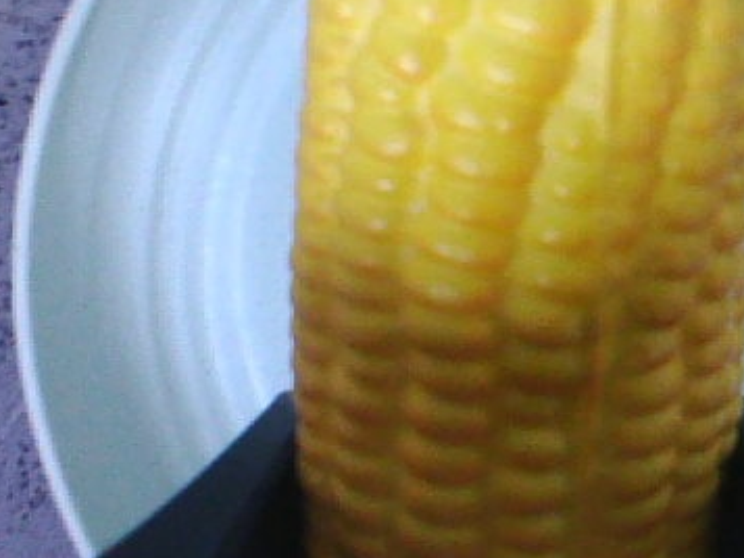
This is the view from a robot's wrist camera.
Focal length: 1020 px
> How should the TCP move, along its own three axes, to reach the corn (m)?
0.000 m to the right, 0.046 m up and 0.022 m back
